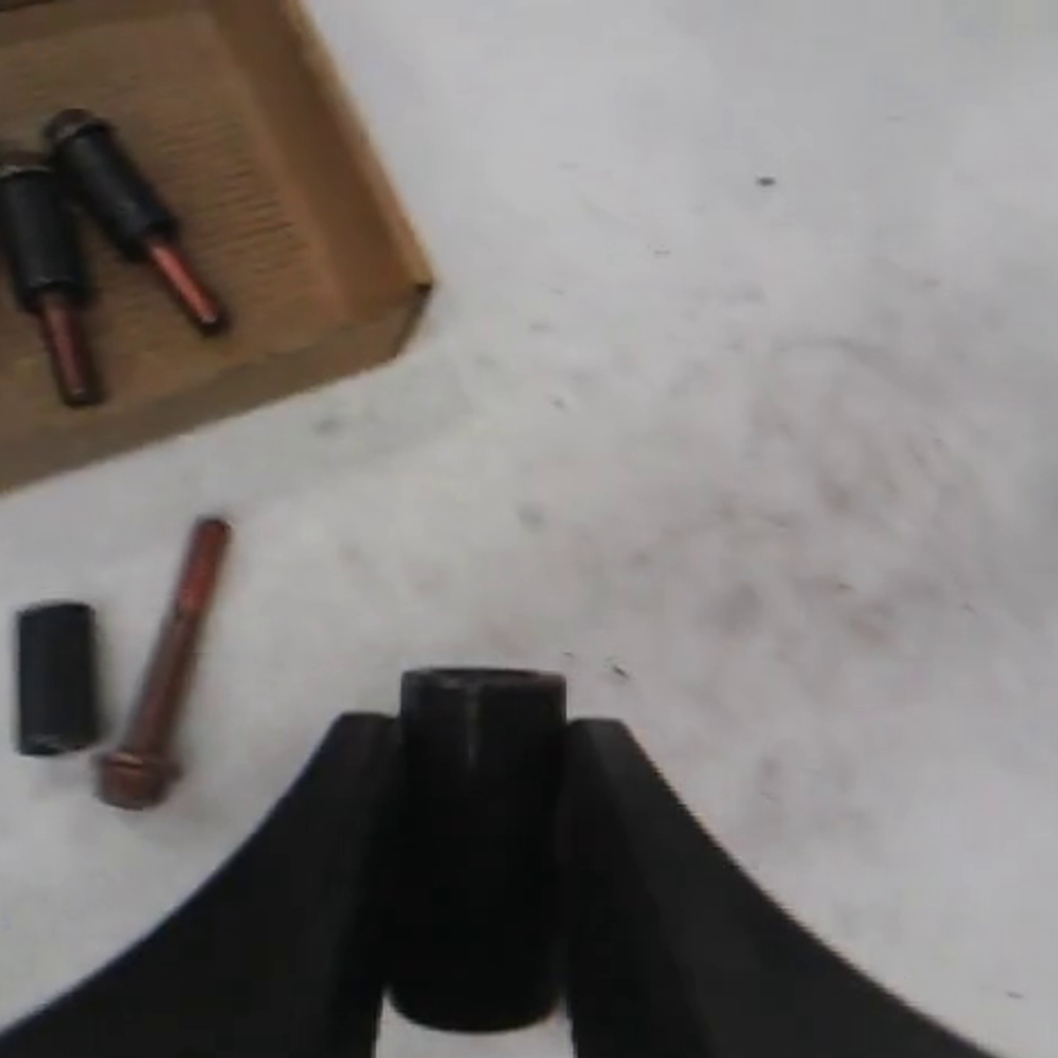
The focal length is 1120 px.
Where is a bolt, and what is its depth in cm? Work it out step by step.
Pixel: (139, 771)
Endpoints: (122, 807), (223, 559)
Apparent span = √((223 - 122)² + (807 - 559)²) = 268 px
Actual span ≈ 6.6 cm
Depth = focal length × actual span / apparent span = 1120 × 6.6 / 268 = 27.6 cm
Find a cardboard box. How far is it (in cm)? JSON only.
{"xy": [220, 89], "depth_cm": 34.3}
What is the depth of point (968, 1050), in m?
0.064
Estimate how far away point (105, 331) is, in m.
0.305
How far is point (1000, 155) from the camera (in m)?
0.411
